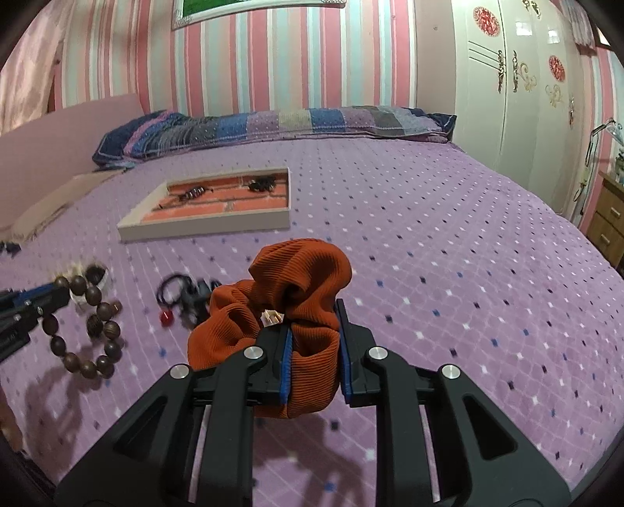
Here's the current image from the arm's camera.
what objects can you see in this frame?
A scrunchie, a beaded bracelet, dark hair ties, a shallow tray with accessories, a bed with a folded blanket, a wardrobe and a wooden drawer unit.
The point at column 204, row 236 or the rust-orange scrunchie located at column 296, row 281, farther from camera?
point at column 204, row 236
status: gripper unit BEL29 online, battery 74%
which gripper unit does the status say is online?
The unit online is BEL29.
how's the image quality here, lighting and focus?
The room is evenly lit and the picture is mostly sharp, with dark rounded corners from the wide lens.
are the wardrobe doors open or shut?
They look shut.
